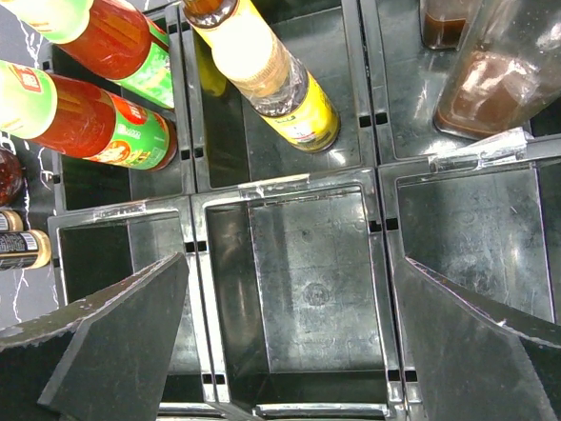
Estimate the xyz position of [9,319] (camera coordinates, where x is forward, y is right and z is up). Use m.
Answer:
(0.399, -0.289, -0.116)

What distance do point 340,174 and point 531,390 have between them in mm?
170

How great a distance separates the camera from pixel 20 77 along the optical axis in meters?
0.208

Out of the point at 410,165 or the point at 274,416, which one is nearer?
the point at 410,165

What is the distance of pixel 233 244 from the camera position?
28.0cm

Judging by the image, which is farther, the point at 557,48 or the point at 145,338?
the point at 557,48

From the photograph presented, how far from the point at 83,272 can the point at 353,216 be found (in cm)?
21.8

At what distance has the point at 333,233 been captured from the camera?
0.982 ft

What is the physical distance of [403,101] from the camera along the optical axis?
29.3 centimetres

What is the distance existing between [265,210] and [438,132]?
15.0cm

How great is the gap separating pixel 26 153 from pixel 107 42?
235 mm

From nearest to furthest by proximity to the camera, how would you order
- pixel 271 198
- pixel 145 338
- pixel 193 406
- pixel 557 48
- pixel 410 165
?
pixel 145 338 → pixel 557 48 → pixel 410 165 → pixel 271 198 → pixel 193 406

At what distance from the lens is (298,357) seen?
12.11 inches

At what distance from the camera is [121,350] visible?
0.097 meters

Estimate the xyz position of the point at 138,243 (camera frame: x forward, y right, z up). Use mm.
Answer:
(350, -132, -31)

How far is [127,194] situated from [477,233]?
30.3cm

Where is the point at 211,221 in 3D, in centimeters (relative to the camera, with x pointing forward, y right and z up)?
(25.1, -4.6, -0.7)

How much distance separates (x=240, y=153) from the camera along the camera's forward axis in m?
0.310

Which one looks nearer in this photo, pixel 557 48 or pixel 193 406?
pixel 557 48

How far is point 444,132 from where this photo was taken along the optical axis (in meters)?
0.283

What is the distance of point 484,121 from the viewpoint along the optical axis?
23.2 cm

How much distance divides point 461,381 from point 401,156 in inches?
8.96

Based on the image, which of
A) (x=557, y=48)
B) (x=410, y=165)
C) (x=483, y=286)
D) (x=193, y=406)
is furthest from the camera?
(x=193, y=406)
